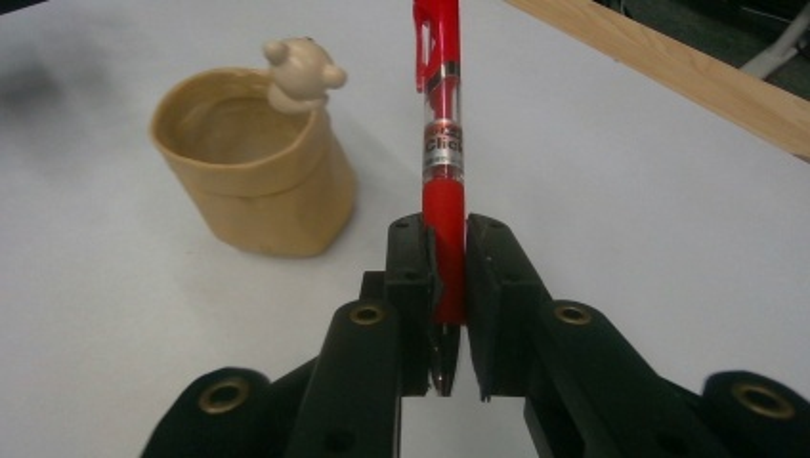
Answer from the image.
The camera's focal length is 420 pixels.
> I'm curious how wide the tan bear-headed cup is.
about 73 mm
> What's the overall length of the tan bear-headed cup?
about 105 mm
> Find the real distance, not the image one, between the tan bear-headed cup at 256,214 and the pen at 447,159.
about 124 mm
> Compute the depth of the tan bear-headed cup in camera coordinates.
about 192 mm
